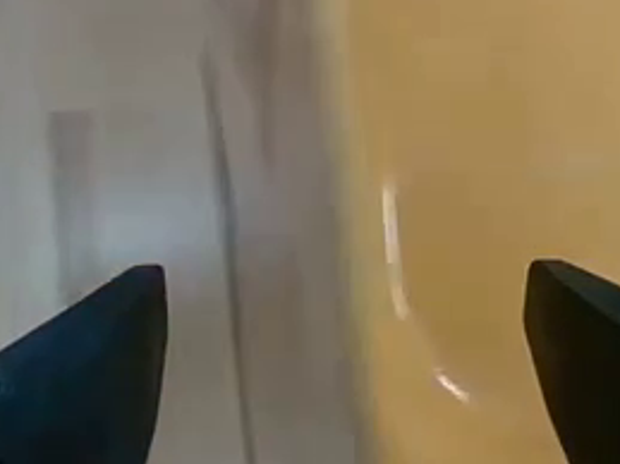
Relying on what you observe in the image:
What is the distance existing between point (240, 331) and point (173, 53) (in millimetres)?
76

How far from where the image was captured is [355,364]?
207 millimetres

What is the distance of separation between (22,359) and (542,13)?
0.175 m

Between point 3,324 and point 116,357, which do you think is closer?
point 116,357

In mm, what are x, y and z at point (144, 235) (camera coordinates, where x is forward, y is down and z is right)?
(206, 1, -44)

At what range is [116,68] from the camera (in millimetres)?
206

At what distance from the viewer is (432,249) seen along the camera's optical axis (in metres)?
0.205

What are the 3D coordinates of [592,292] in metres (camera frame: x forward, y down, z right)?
(0.095, 0.007, 0.034)

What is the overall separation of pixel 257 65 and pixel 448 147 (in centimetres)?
5.6

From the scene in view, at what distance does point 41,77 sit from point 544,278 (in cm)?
15.2

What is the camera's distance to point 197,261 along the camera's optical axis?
0.677 ft

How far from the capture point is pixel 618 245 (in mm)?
207

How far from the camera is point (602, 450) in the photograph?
9.1 cm

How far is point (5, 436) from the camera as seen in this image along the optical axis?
0.204 feet

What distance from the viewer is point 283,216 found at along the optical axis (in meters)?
0.208

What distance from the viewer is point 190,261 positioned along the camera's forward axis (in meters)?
0.206

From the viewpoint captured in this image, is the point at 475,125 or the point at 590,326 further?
the point at 475,125

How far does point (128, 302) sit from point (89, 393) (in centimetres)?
1.7

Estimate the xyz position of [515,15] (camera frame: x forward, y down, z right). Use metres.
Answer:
(0.207, -0.058, 0.055)

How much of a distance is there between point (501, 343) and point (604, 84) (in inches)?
2.93

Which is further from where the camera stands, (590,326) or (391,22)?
(391,22)
